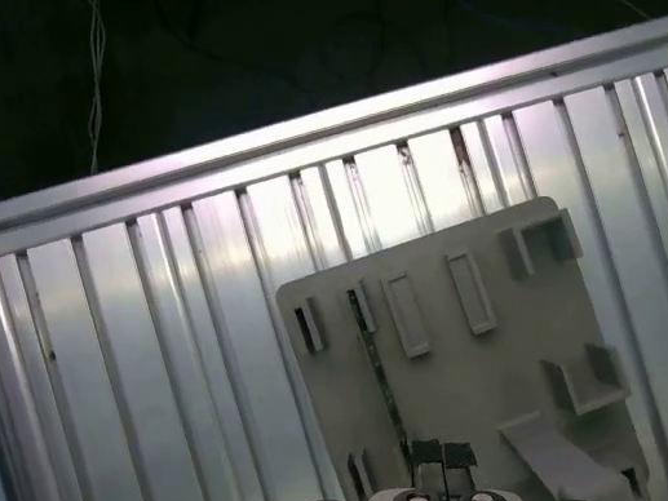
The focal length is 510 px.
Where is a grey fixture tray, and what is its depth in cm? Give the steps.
Pixel: (476, 315)
Endpoints: (326, 444), (610, 347)
Apparent span = √((610 − 326)² + (444 − 347)²) = 300 px
Actual span ≈ 19.9 cm
Distance from the camera = focal length × actual span ÷ apparent span = 510 × 19.9 ÷ 300 = 33.8 cm
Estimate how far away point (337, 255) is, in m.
0.362
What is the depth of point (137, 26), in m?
1.156
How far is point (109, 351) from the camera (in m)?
0.358
